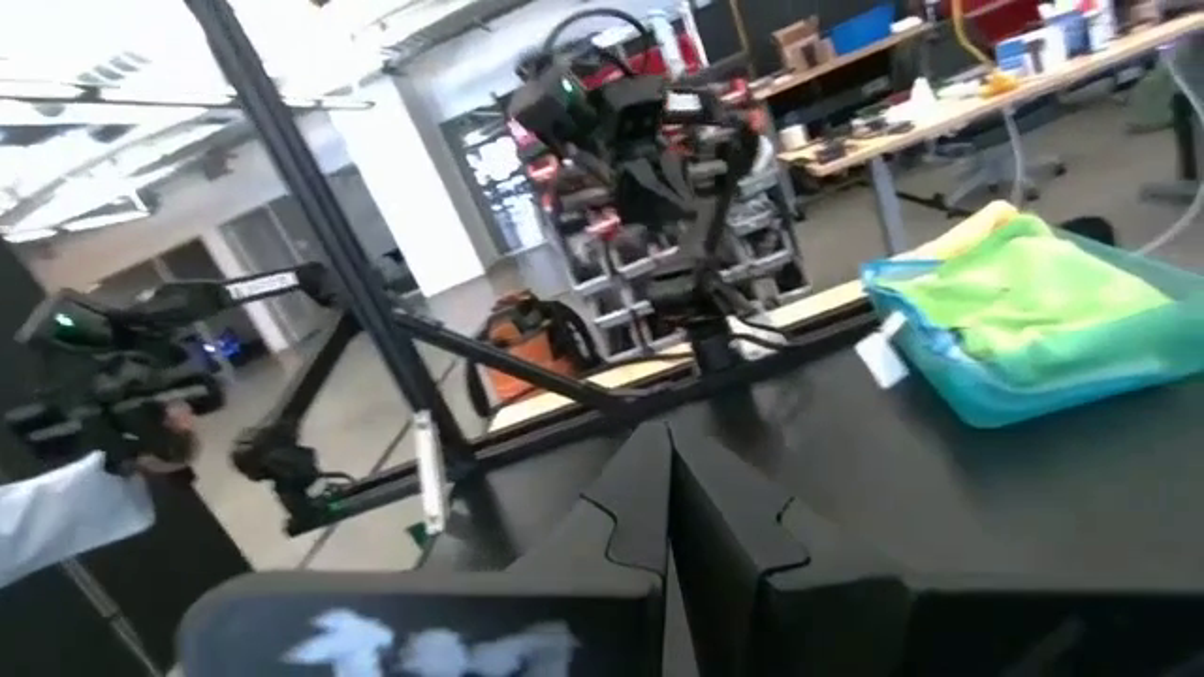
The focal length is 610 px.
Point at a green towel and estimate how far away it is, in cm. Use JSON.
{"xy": [1022, 292], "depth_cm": 52.0}
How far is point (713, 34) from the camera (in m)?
3.99
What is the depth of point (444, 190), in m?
5.47
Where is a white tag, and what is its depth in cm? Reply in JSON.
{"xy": [875, 350], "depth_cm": 61.1}
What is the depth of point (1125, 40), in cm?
195.3
